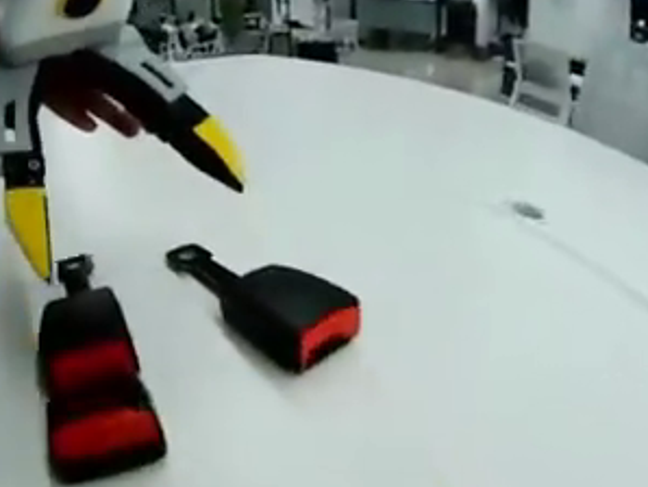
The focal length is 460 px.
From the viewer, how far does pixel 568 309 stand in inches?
12.12

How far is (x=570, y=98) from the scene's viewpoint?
2337mm

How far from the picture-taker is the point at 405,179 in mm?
503

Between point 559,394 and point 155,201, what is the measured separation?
376 mm

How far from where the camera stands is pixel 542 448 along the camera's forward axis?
0.198m

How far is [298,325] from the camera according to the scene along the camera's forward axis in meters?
0.221

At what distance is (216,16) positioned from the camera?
5.649m

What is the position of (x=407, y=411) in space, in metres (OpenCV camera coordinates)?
(0.045, 0.081, 0.216)

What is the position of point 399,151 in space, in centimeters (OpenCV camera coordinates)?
(10.3, -12.2, 59.9)

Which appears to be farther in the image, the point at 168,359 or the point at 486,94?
the point at 486,94

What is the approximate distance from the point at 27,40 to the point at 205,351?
0.196 m

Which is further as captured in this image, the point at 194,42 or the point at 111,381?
the point at 194,42

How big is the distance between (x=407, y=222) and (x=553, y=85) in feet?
8.583

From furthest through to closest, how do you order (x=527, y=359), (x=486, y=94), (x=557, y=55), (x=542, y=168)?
(x=486, y=94), (x=557, y=55), (x=542, y=168), (x=527, y=359)

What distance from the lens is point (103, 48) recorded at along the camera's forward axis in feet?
0.759

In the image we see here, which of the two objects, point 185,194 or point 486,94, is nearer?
point 185,194

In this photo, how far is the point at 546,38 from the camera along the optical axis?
14.659 ft

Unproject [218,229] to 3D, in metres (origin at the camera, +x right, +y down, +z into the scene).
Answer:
(-0.086, -0.012, 0.372)

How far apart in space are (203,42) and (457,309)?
19.105ft

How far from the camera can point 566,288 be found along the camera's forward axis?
333 mm

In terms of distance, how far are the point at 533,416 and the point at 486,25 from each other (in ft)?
20.609

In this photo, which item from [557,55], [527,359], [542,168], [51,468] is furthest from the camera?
[557,55]

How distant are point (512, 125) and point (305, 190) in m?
0.601
